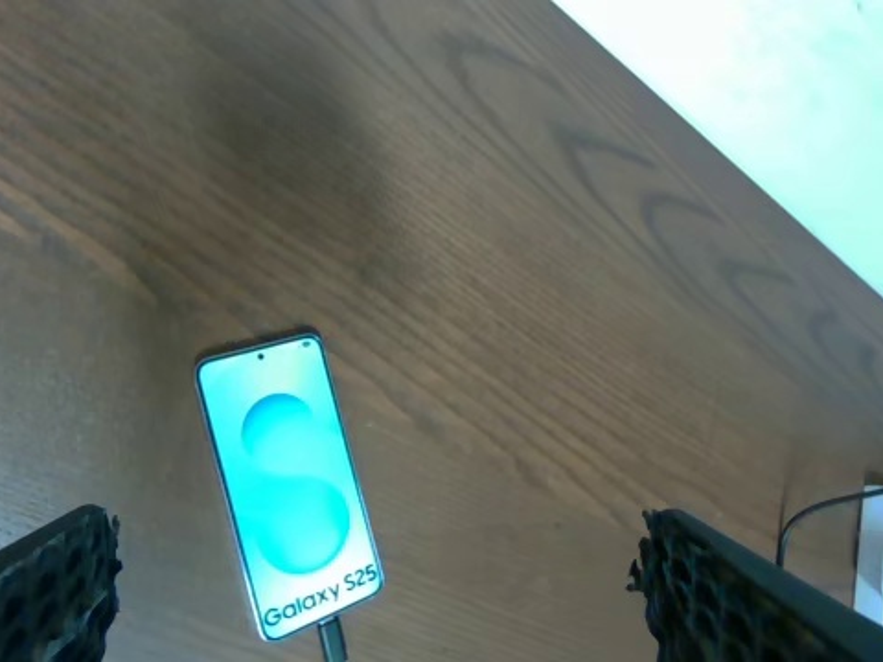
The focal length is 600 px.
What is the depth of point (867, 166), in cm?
50.4
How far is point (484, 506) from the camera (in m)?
0.371
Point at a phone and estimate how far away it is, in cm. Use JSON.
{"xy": [311, 567], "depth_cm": 30.9}
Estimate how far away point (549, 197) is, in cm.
43.2
